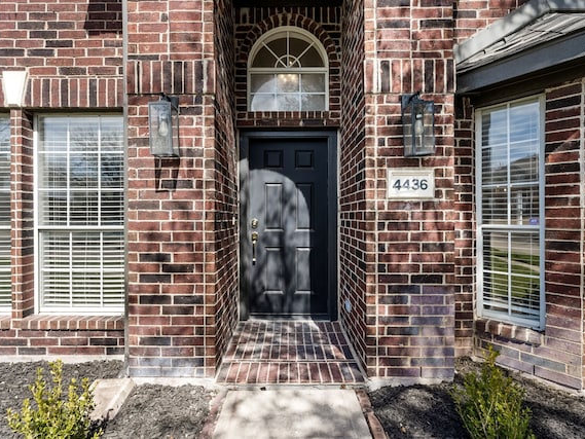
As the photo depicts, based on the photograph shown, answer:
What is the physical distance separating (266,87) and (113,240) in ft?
7.64

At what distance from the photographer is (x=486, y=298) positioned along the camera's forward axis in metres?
3.14

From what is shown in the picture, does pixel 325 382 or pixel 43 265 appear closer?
pixel 325 382

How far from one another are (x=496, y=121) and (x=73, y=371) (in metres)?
4.39

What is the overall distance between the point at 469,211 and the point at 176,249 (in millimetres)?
2634

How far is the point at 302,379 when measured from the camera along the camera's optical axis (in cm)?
260

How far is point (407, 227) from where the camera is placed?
2590mm

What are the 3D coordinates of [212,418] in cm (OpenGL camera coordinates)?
(-55, -136, -222)

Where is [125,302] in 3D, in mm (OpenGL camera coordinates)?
(-1354, -677, -2630)

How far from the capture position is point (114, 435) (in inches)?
80.1

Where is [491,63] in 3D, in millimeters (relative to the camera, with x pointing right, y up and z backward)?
(1630, 1279, -2713)

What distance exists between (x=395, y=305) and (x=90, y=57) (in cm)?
348

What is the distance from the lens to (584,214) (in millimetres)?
2549

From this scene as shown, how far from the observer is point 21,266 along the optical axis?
3002mm

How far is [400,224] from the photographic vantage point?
2.59 meters

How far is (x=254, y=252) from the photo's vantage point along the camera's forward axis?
12.6ft

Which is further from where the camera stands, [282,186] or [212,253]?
[282,186]

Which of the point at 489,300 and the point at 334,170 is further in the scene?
the point at 334,170

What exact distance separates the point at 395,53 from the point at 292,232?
209cm

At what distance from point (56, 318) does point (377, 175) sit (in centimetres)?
322

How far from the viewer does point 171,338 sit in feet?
8.53

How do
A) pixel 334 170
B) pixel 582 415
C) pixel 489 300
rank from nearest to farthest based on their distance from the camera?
pixel 582 415 < pixel 489 300 < pixel 334 170

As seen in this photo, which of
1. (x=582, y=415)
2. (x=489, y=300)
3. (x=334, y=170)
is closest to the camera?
(x=582, y=415)
